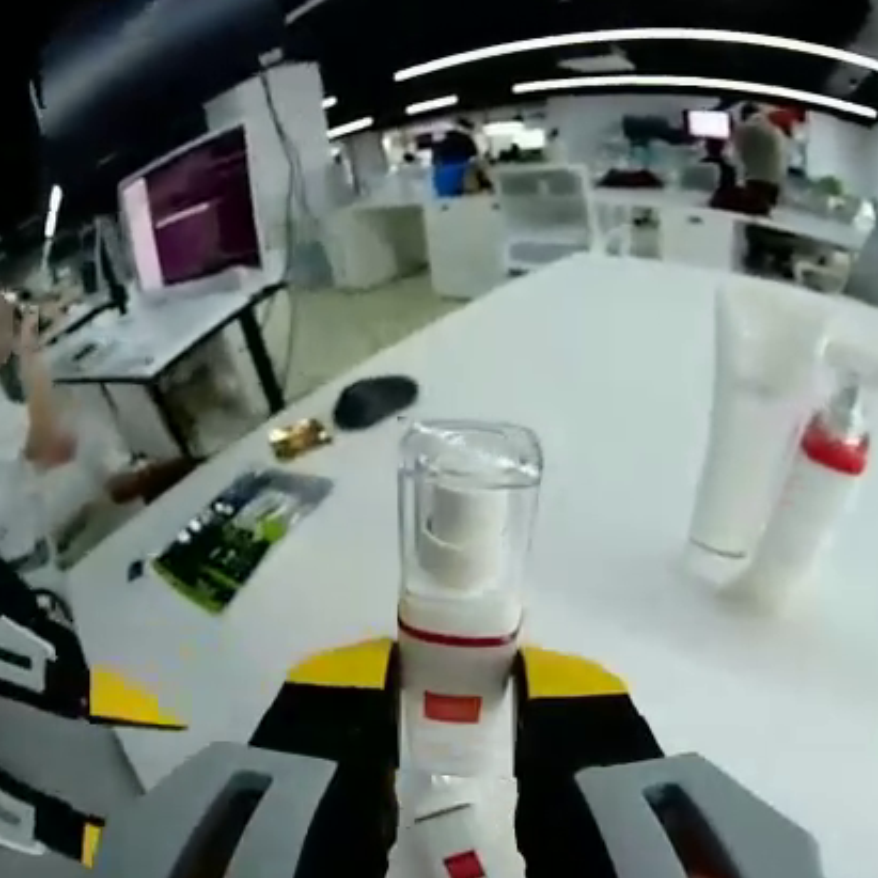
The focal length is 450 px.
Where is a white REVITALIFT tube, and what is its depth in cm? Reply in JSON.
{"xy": [770, 340], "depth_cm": 17.2}
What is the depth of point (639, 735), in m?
0.06
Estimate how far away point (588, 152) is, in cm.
398.9
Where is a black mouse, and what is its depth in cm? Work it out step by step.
Location: (368, 400)
Edge pixels: (334, 418), (411, 380)
Size in pixels = √((411 − 334)² + (418 − 380)²) = 86 px
True size ≈ 9.5 cm
Depth = focal length × true size / size in pixels = 450 × 9.5 / 86 = 49.7 cm
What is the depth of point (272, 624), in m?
0.28
